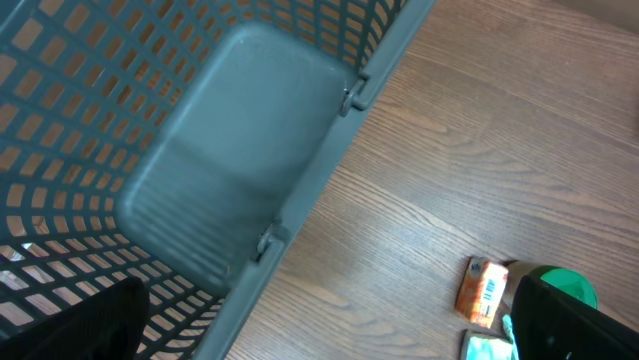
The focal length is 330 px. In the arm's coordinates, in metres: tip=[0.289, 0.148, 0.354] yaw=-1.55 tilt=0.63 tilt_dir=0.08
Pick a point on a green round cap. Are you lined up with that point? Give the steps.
Green round cap: pixel (562, 278)
Where the gripper would land if lowered vertically: (331, 251)
Error right in the picture ≈ 0.253 m
Error up in the picture ≈ -0.025 m
Picture right, in the arm's axes = (cos(yaw), sin(yaw)) = (cos(-1.55), sin(-1.55)) = (0.021, -1.000)
Picture up, in the arm's axes = (-sin(yaw), cos(yaw)) = (1.000, 0.021)
Move = error right · picture right + error up · picture up = 0.253 · (0.021, -1.000) + (-0.025) · (1.000, 0.021) = (-0.020, -0.254) m
New position = tip + move = (0.289, 0.148) + (-0.020, -0.254) = (0.269, -0.106) m
Distance to move = √((-0.020)² + (-0.254)²) = 0.255 m
Lined up (within 0.02 m)? 0.255 ≥ 0.02, so no
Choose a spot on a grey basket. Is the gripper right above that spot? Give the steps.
Grey basket: pixel (185, 105)
Where the gripper would land if lowered vertically: (331, 251)
Error right in the picture ≈ -0.210 m
Error up in the picture ≈ 0.203 m
Picture right, in the arm's axes = (cos(yaw), sin(yaw)) = (cos(-1.55), sin(-1.55)) = (0.021, -1.000)
Picture up, in the arm's axes = (-sin(yaw), cos(yaw)) = (1.000, 0.021)
Move = error right · picture right + error up · picture up = -0.210 · (0.021, -1.000) + 0.203 · (1.000, 0.021) = (0.199, 0.214) m
New position = tip + move = (0.289, 0.148) + (0.199, 0.214) = (0.488, 0.362) m
Distance to move = √(0.199² + 0.214²) = 0.292 m
Lined up (within 0.02 m)? 0.292 ≥ 0.02, so no
